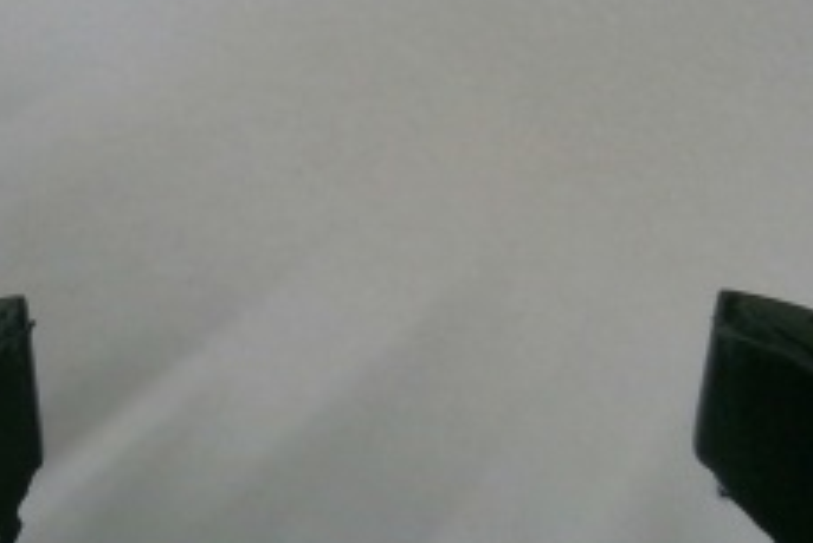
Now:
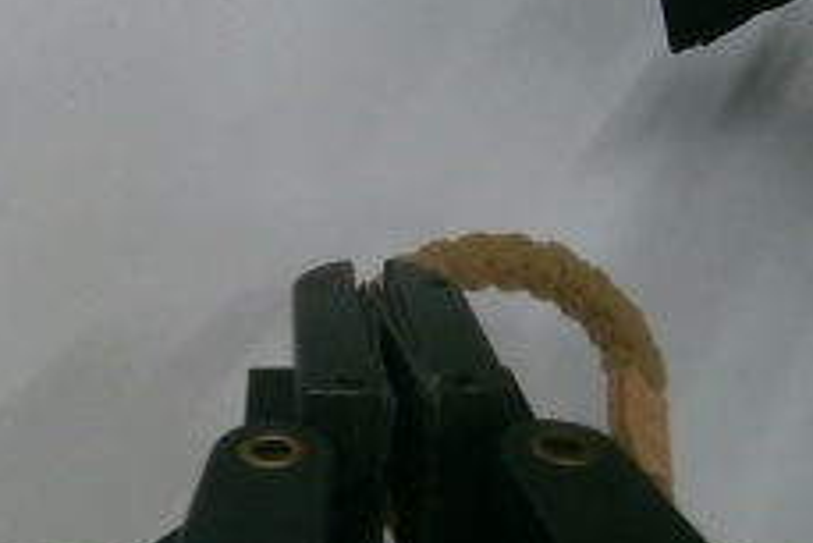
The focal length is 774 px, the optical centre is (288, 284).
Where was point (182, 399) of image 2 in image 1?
out of view
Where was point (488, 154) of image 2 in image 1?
out of view
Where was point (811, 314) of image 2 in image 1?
out of view
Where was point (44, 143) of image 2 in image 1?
out of view
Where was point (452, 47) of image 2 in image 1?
out of view
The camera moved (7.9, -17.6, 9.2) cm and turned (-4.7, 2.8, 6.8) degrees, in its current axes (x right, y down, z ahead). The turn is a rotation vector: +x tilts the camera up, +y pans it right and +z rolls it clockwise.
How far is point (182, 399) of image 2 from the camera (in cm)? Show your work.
In image 1: out of view, so can't triangulate
Depth by eye ~ 14.8 cm
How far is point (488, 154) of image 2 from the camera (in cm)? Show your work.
In image 1: out of view, so can't triangulate
Depth by eye ~ 18.6 cm
